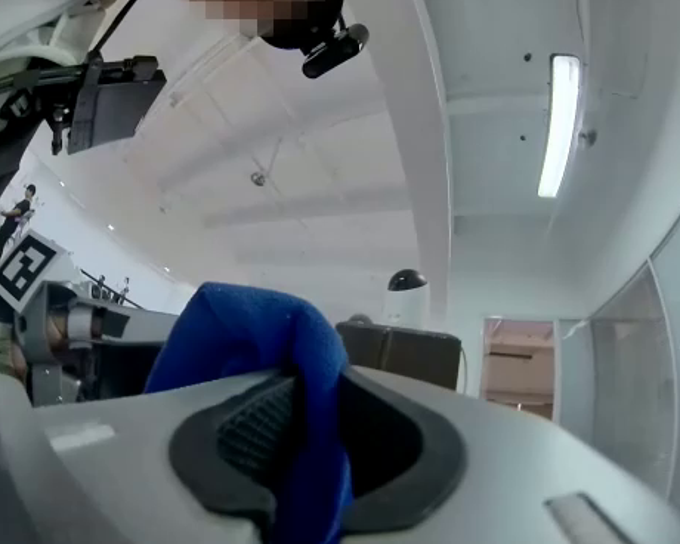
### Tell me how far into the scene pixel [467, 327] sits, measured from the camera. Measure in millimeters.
Roughly 2703 mm

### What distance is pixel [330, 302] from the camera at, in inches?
Roughly 206.9 in

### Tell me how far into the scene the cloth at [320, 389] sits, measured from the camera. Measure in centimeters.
Roughly 9.9 cm

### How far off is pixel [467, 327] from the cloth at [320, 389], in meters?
Roughly 3.168 m

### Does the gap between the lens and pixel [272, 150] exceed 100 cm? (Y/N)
Y

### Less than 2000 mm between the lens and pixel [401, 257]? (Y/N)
N

